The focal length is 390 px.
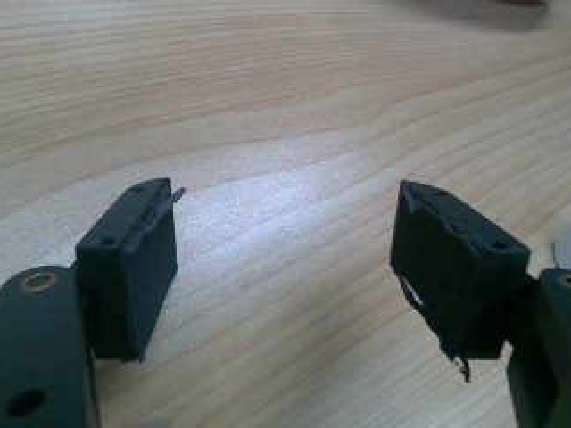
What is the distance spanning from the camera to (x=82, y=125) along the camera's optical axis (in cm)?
11.0

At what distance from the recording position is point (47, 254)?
0.304 feet

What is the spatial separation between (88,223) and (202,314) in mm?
39

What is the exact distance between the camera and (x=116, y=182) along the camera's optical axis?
0.107 m

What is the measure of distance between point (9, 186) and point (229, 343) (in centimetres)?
7.0

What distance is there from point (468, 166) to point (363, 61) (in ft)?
0.212

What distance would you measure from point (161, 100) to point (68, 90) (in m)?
0.028

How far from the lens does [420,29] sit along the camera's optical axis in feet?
0.668

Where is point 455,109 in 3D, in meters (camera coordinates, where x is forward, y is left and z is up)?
(0.185, -0.079, 0.049)

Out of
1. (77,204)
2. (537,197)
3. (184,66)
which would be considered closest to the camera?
(77,204)

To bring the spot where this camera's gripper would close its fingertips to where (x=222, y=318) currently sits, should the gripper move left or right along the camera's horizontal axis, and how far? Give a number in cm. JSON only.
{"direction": "left", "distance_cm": 2.0}

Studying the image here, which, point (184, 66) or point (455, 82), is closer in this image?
point (184, 66)

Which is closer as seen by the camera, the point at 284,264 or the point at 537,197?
the point at 284,264

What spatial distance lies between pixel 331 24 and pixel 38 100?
126 millimetres

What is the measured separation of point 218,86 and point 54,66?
5.2 centimetres

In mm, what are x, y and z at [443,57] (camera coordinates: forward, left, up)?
(200, -79, 79)

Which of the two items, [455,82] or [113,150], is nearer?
[113,150]

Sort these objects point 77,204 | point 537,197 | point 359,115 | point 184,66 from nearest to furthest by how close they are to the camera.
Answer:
point 77,204
point 184,66
point 359,115
point 537,197

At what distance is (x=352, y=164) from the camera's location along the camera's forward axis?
0.145 m

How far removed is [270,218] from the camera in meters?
0.122

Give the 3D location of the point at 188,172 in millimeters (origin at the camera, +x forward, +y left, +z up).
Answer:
(117, 30, 13)

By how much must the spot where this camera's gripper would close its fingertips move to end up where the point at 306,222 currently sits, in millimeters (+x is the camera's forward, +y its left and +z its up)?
(15, -4, -1)

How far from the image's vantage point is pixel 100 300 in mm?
66

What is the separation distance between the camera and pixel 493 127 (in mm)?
191

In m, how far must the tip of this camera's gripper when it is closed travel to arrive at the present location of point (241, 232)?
0.017

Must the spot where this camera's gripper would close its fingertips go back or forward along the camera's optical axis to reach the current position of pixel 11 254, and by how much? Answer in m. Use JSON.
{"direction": "back", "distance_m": 0.022}

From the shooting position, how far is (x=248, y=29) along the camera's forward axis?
0.154 m
